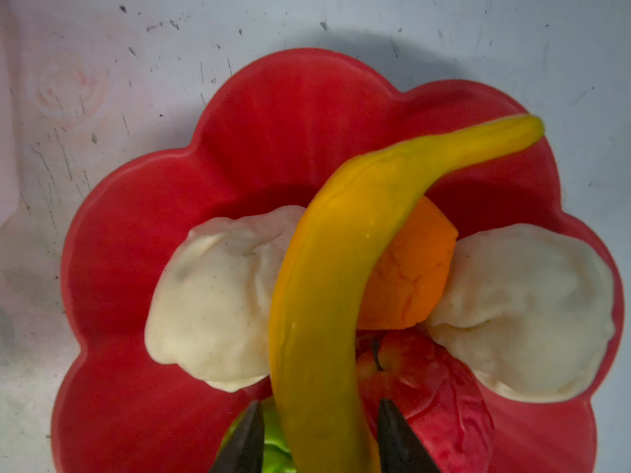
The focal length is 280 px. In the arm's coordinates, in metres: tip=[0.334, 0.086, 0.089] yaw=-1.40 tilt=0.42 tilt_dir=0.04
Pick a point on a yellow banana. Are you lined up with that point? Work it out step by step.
Yellow banana: at (327, 276)
Going straight down, the gripper lands at: (314, 415)
Gap right in the picture ≈ 0.003 m
Gap up in the picture ≈ 0.045 m
Picture right, in the arm's axes = (cos(yaw), sin(yaw)) = (cos(-1.40), sin(-1.40)) = (0.170, -0.985)
Picture up, in the arm's axes = (-sin(yaw), cos(yaw)) = (0.985, 0.170)
Move = gap right * picture right + gap up * picture up = 0.003 * (0.170, -0.985) + 0.045 * (0.985, 0.170) = (0.045, 0.005) m
New position = tip + move = (0.334, 0.086) + (0.045, 0.005) = (0.379, 0.091) m
Distance to move = sqrt(0.045^2 + 0.005^2) = 0.045 m
Lined up (within 0.02 m)? 0.045 >= 0.02, so no
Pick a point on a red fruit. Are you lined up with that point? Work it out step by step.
Red fruit: at (429, 392)
Going straight down, the gripper lands at: (314, 415)
Gap right in the picture ≈ 0.049 m
Gap up in the picture ≈ -0.004 m
Picture right, in the arm's axes = (cos(yaw), sin(yaw)) = (cos(-1.40), sin(-1.40)) = (0.170, -0.985)
Picture up, in the arm's axes = (-sin(yaw), cos(yaw)) = (0.985, 0.170)
Move = gap right * picture right + gap up * picture up = 0.049 * (0.170, -0.985) + (-0.004) * (0.985, 0.170) = (0.004, -0.049) m
New position = tip + move = (0.334, 0.086) + (0.004, -0.049) = (0.338, 0.037) m
Distance to move = sqrt(0.004^2 + (-0.049)^2) = 0.049 m
Lined up (within 0.02 m)? 0.049 >= 0.02, so no
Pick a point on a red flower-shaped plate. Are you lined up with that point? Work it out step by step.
Red flower-shaped plate: at (279, 126)
Going straight down, the gripper lands at: (314, 415)
Gap right in the picture ≈ -0.014 m
Gap up in the picture ≈ 0.103 m
Picture right, in the arm's axes = (cos(yaw), sin(yaw)) = (cos(-1.40), sin(-1.40)) = (0.170, -0.985)
Picture up, in the arm's axes = (-sin(yaw), cos(yaw)) = (0.985, 0.170)
Move = gap right * picture right + gap up * picture up = -0.014 * (0.170, -0.985) + 0.103 * (0.985, 0.170) = (0.099, 0.031) m
New position = tip + move = (0.334, 0.086) + (0.099, 0.031) = (0.433, 0.117) m
Distance to move = sqrt(0.099^2 + 0.031^2) = 0.104 m
Lined up (within 0.02 m)? 0.104 >= 0.02, so no
